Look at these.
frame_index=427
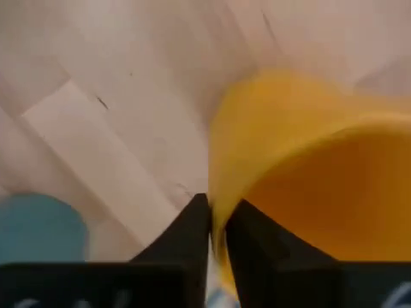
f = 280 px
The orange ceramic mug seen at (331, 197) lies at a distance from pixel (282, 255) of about 9.7 centimeters.
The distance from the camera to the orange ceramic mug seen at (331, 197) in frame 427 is 14.6 centimeters.
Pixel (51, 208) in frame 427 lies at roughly 18.0 centimeters from the camera.
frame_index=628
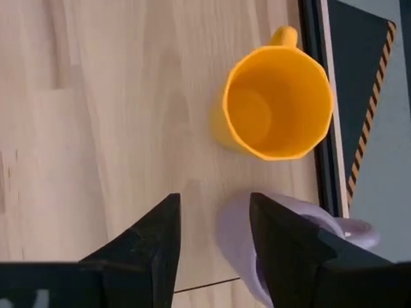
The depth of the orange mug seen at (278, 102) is 28.4 centimeters.
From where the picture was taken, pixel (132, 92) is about 29.2 centimeters away.
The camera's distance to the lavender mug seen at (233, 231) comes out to 25.5 centimeters.
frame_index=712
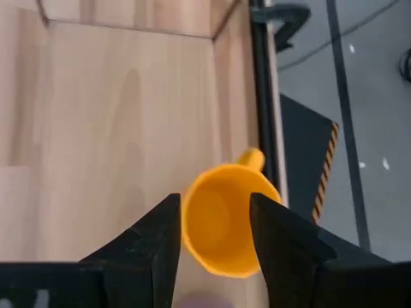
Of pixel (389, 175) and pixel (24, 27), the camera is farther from pixel (389, 175).
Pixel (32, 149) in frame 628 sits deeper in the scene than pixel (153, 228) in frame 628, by 23.9 centimeters.
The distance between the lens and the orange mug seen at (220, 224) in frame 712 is 29.9 centimeters.
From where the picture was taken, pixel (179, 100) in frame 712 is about 33.4 centimeters away.
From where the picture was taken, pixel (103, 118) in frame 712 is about 30.1 centimeters away.
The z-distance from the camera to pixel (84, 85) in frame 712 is 30.1 centimeters.
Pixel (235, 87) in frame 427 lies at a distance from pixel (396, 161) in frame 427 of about 8.6 centimeters.
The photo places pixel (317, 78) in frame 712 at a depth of 157.0 centimeters.
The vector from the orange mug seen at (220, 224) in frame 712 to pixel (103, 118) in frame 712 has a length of 17.2 centimeters.
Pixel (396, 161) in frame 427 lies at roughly 12.7 centimeters from the camera.
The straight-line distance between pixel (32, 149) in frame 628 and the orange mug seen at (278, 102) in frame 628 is 28.0 centimeters.
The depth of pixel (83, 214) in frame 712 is 27.6 centimeters.
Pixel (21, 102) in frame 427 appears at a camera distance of 15.2 centimeters.
